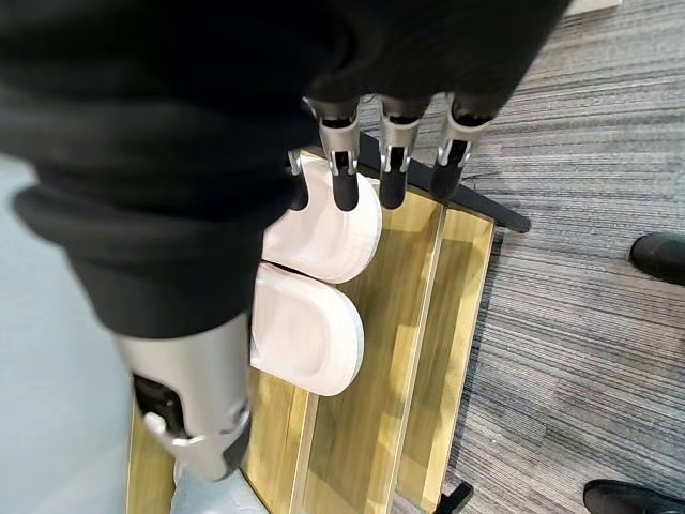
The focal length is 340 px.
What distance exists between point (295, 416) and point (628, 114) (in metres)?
0.61

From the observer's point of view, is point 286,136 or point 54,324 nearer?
point 286,136

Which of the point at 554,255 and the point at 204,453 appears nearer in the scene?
the point at 204,453

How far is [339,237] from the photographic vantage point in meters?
0.23

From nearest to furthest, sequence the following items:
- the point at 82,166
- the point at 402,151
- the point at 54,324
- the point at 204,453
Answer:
the point at 82,166
the point at 204,453
the point at 402,151
the point at 54,324

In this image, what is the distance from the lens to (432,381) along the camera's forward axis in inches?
22.31

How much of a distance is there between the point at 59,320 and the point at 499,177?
665 millimetres

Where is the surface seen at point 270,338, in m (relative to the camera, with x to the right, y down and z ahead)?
(-0.050, 0.056, 0.289)

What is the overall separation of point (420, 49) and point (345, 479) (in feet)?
1.68

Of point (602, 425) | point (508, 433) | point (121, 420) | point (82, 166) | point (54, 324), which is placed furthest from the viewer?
point (508, 433)

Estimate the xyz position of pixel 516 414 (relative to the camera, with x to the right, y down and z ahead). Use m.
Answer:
(0.319, 0.239, 0.570)

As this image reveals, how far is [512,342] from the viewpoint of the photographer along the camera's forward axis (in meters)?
0.58

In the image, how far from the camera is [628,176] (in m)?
0.48

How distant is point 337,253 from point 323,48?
183 millimetres

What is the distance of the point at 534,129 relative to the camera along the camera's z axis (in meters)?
0.56

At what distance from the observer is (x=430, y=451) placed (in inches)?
22.38

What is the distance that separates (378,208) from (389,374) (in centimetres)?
26.5

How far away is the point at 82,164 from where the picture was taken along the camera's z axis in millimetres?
38

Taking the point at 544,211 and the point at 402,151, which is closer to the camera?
the point at 402,151

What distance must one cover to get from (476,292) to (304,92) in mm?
541

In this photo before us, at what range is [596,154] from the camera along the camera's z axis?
0.50 m

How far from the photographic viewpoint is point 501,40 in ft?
0.20

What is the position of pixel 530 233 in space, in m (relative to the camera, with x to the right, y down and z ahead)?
(0.338, -0.067, 0.563)
